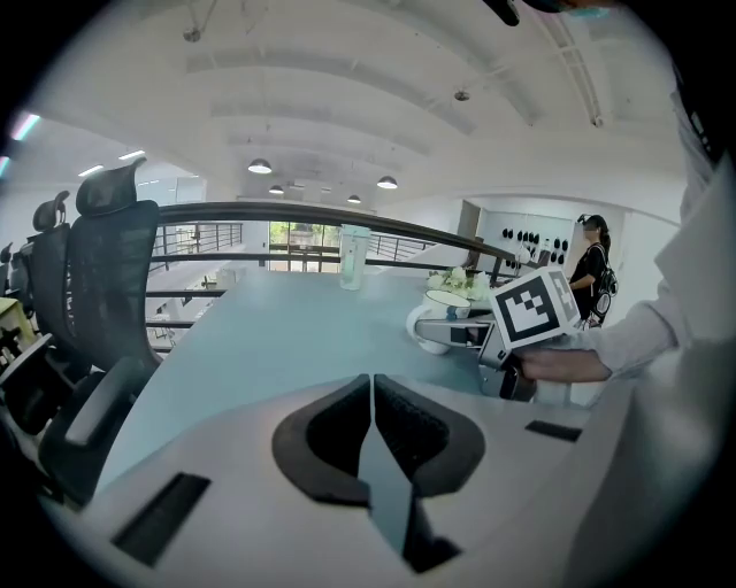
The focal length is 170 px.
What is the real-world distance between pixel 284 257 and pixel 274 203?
0.811 feet

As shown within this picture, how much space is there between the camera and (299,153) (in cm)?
393.4

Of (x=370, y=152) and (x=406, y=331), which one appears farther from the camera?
(x=370, y=152)

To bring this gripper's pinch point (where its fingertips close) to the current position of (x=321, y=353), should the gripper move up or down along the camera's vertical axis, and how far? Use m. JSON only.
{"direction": "down", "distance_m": 0.037}

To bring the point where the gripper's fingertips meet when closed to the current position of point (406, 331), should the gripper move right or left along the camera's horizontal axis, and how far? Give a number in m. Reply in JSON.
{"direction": "right", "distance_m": 0.067}

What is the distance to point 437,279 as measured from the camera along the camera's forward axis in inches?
23.60

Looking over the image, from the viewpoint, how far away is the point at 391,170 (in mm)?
4829

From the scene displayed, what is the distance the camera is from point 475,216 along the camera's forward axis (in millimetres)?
4077

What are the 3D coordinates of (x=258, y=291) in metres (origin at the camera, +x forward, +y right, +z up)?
(0.413, -0.292, 0.003)

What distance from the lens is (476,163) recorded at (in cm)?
288.4

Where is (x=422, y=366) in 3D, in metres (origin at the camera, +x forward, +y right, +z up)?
(0.243, 0.081, -0.113)

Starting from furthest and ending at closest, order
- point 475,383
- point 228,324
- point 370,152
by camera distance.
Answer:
point 370,152
point 228,324
point 475,383

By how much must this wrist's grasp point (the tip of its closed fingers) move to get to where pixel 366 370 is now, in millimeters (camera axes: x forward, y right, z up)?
(114, -12, -53)

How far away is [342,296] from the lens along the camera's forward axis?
0.462 metres

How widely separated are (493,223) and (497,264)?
3.986 m

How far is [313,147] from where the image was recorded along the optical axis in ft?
12.431

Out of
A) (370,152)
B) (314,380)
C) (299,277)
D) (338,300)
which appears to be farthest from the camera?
(370,152)

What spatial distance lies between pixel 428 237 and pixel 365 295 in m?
0.689

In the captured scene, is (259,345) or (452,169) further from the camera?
(452,169)

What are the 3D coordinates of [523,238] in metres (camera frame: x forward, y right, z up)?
(3.543, 4.053, 1.420)

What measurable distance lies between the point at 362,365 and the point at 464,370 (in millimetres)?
160

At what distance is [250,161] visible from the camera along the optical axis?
3.659 m

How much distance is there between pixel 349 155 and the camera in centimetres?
420.1

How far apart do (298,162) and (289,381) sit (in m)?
6.073

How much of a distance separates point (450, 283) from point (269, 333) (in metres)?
0.557

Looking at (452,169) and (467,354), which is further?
(452,169)

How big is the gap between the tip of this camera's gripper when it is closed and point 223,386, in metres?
0.185
